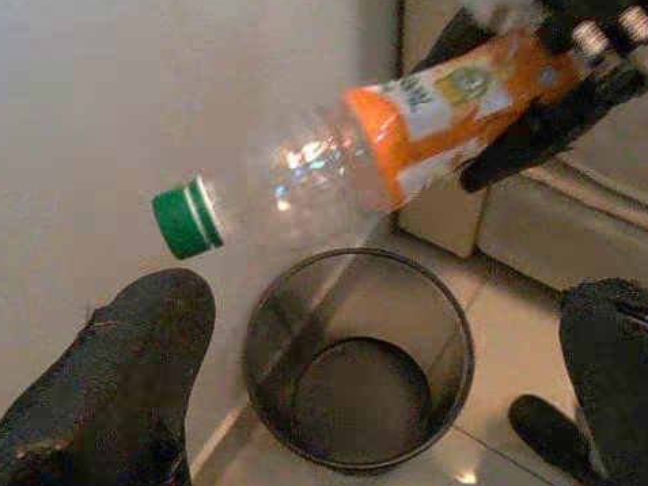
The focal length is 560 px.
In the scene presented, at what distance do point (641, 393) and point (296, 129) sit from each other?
0.520ft

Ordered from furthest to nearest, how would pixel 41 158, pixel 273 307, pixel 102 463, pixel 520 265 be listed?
pixel 520 265 → pixel 273 307 → pixel 41 158 → pixel 102 463

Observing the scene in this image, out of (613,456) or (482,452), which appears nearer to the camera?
(613,456)

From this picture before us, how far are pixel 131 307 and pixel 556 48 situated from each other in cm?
17.1

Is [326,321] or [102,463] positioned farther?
[326,321]

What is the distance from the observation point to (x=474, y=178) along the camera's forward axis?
0.236 metres

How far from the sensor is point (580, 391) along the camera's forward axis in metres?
0.093

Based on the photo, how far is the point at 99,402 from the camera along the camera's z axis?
6.3 cm

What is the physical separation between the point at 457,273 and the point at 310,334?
9.81 inches

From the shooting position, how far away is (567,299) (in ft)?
0.319

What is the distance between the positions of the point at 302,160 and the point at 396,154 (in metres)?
0.034

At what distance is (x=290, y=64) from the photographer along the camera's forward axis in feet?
1.604

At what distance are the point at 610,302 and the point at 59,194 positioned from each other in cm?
33.6

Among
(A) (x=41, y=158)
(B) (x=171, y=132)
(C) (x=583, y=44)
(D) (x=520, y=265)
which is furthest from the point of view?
(D) (x=520, y=265)

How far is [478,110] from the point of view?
200mm

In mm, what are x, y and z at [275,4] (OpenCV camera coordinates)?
(-38, -186, 437)

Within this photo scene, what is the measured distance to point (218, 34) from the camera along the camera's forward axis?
0.399m

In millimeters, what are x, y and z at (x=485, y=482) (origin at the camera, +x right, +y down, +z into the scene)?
(216, 321, 724)

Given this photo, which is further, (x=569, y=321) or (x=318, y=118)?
(x=318, y=118)

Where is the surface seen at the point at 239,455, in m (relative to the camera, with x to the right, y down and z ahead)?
(-0.115, 0.291, 0.752)

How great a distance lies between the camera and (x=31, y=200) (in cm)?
33.2

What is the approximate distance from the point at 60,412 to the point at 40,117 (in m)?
0.295

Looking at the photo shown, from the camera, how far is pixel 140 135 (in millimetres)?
379
